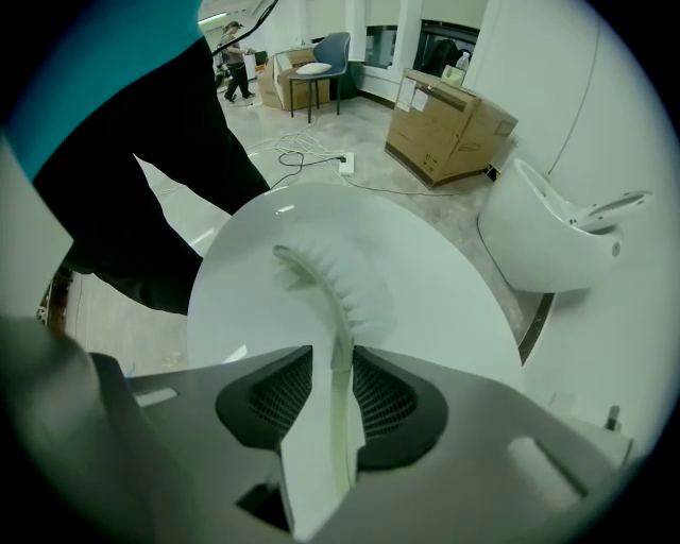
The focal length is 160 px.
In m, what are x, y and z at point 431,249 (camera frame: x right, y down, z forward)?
(0.115, -0.023, 0.178)

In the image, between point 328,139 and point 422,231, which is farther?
point 328,139

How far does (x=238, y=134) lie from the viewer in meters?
1.096

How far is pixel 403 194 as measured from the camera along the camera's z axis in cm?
76.9

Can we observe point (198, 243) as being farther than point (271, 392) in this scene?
Yes

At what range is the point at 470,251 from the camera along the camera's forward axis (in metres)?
0.669

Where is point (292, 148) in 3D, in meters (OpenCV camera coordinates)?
(-0.306, -0.824, 0.925)

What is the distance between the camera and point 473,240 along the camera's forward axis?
68.8 centimetres

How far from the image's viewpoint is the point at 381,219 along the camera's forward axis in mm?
195

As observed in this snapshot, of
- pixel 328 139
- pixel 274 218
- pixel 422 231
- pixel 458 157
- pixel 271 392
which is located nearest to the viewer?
pixel 271 392

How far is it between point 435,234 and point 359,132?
1.259m

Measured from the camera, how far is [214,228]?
2.505 ft

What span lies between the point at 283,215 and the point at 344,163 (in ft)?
2.665

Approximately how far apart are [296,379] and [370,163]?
3.468 ft

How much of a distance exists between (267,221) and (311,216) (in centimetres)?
6.8

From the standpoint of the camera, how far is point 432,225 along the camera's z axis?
70.9 cm

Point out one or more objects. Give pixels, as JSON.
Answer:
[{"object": "white toilet brush", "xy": [338, 285]}, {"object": "closed toilet lid", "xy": [436, 308]}]

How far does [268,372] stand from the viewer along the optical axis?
0.213 ft
